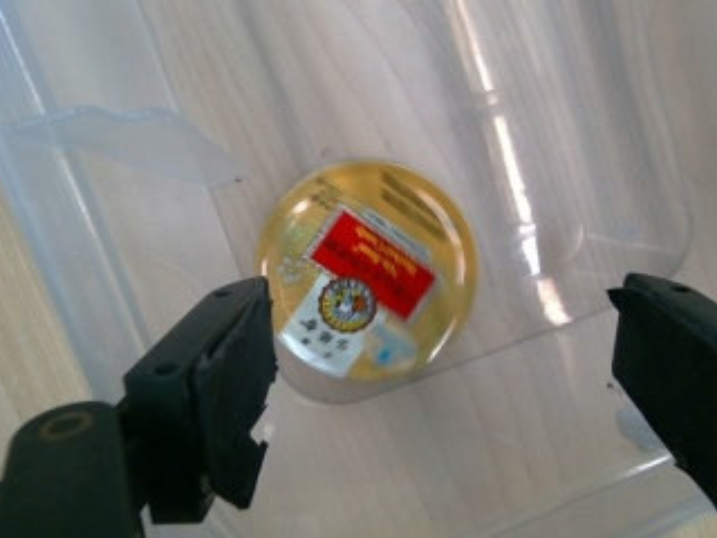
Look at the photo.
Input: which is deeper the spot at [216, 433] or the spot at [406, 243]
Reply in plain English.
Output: The spot at [406, 243].
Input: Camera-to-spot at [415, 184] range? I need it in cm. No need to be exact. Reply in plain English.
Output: Looks like 15 cm.
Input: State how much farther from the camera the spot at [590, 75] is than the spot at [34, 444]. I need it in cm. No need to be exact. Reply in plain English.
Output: The spot at [590, 75] is farther by 12 cm.
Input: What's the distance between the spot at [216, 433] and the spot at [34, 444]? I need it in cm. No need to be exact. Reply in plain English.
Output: About 2 cm, straight-line.
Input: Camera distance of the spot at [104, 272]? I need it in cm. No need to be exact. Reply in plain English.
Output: Maybe 18 cm.
